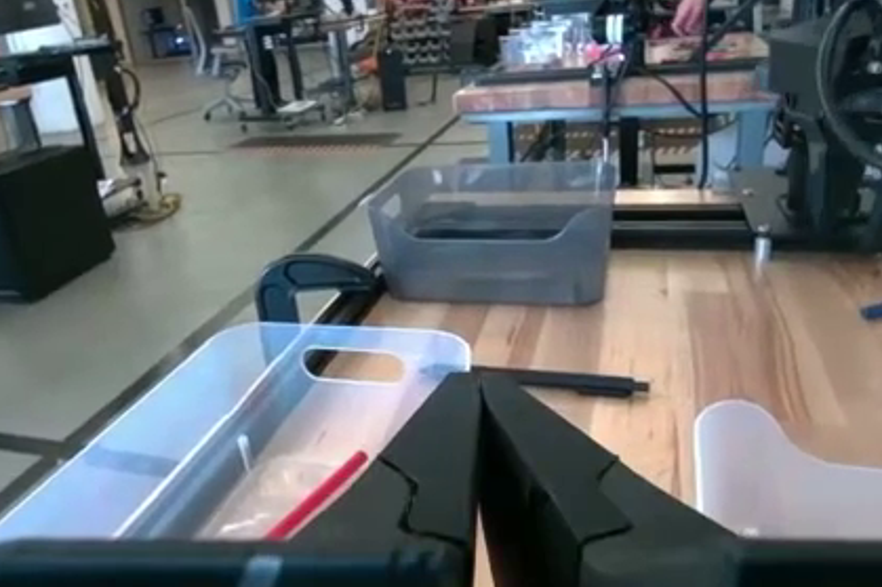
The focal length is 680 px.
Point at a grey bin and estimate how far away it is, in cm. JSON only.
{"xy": [537, 209], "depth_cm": 66.8}
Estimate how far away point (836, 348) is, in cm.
44.0
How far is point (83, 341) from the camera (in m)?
2.630
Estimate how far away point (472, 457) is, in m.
0.076
